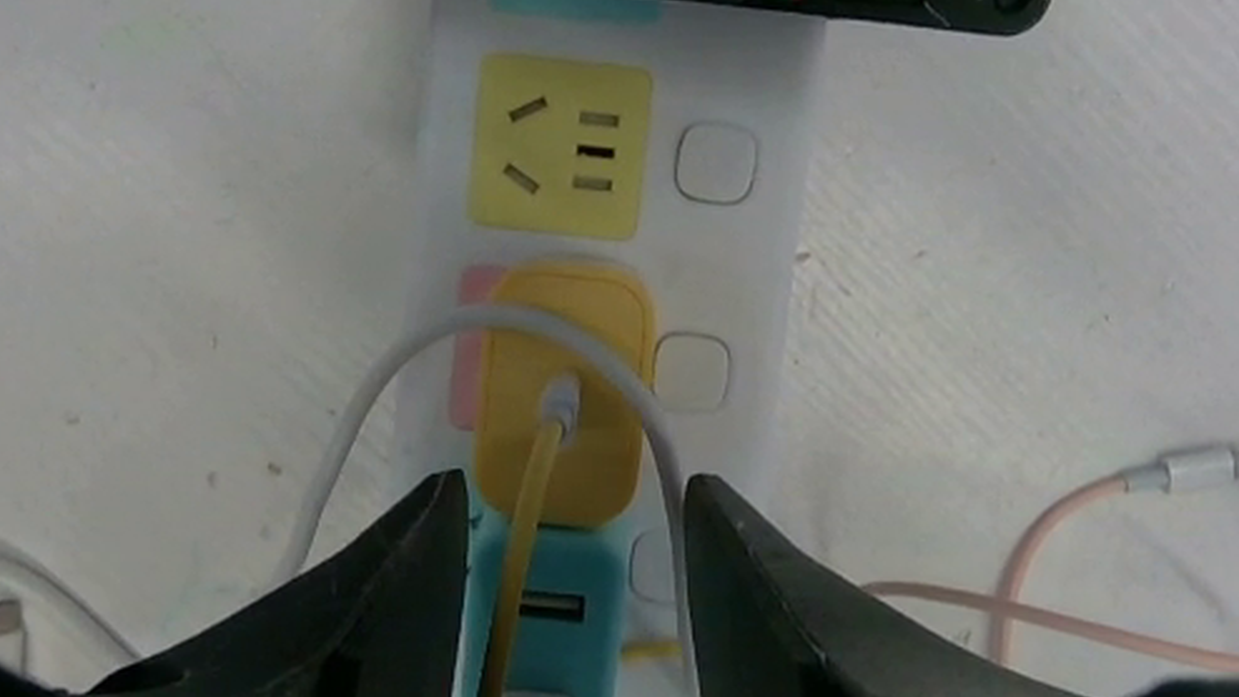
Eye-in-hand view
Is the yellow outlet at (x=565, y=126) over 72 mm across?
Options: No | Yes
No
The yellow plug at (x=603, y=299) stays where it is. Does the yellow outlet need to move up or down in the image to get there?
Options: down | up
down
